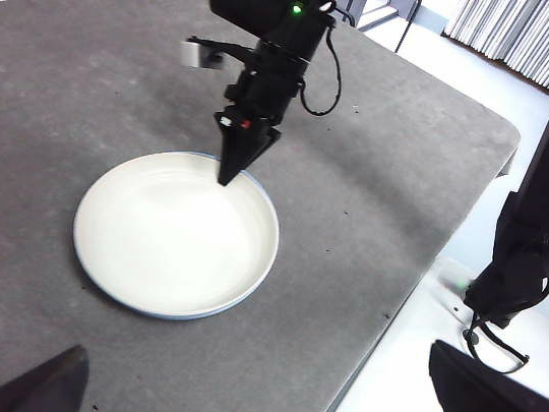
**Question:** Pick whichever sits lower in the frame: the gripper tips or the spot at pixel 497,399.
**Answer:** The spot at pixel 497,399.

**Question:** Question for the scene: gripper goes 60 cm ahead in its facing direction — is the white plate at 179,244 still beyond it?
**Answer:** No.

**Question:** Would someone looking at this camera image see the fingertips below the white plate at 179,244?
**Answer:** Yes.

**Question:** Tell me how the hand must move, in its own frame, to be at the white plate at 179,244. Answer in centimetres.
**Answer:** Left 9.2 cm; down 10.9 cm; forward 37.7 cm.

